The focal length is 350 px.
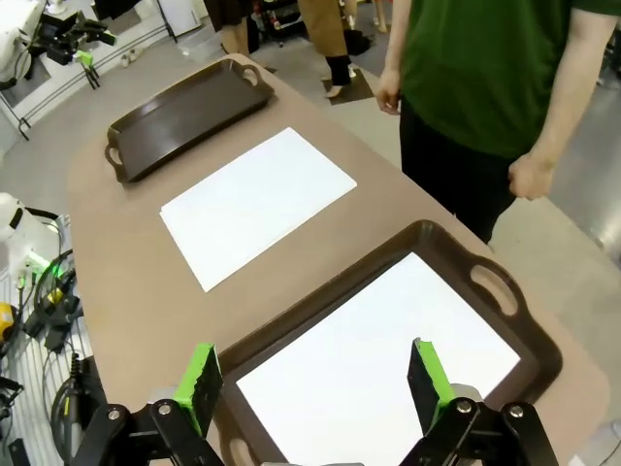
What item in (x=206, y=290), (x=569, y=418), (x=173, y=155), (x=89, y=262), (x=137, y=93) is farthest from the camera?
(x=137, y=93)

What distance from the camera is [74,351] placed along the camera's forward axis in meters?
0.622

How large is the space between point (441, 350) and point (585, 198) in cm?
171.0

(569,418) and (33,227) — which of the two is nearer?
(569,418)

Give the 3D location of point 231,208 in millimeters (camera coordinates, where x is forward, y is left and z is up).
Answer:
(585, 139, 61)

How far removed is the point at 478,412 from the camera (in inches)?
3.46

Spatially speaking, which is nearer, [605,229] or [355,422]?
[355,422]

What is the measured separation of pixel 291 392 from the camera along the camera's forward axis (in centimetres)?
40.1

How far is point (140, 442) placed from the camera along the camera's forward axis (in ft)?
0.269

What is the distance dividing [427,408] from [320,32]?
2169 millimetres

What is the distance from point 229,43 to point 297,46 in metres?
0.793

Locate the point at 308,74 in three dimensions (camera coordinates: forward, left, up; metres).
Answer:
(2.351, 0.034, 1.238)

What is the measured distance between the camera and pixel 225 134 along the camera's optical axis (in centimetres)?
70.1

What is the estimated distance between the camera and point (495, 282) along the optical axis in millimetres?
422

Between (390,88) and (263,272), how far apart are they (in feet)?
1.904

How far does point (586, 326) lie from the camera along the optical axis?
3.730ft

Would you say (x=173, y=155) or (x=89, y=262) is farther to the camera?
(x=173, y=155)

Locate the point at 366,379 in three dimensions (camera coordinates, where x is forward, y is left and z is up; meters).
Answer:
(0.396, -0.064, -0.162)

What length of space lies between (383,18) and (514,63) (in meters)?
2.788

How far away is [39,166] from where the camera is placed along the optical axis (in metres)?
2.680

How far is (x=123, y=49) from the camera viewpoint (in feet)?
11.293

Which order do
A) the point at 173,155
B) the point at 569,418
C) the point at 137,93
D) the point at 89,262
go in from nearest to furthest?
the point at 569,418
the point at 89,262
the point at 173,155
the point at 137,93

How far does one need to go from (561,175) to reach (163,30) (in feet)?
14.698
